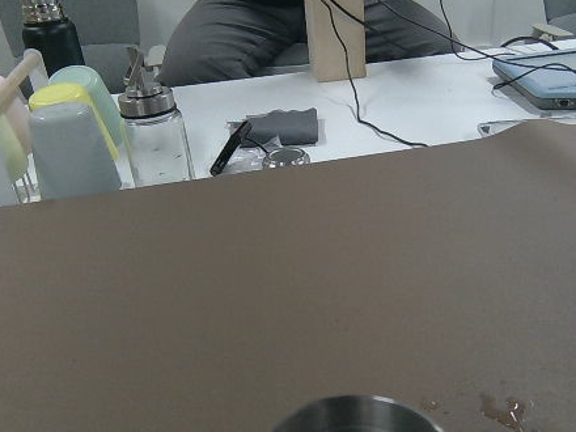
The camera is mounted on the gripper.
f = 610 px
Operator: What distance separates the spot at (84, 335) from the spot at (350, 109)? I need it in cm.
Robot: Roughly 70.9 cm in a straight line.
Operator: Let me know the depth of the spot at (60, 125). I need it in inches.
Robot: 22.2 in or so.
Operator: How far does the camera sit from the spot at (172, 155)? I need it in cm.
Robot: 59.8 cm or so.
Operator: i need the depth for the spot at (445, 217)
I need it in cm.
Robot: About 45.0 cm.
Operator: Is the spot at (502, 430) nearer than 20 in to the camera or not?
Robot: Yes.
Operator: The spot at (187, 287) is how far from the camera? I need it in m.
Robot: 0.405 m.
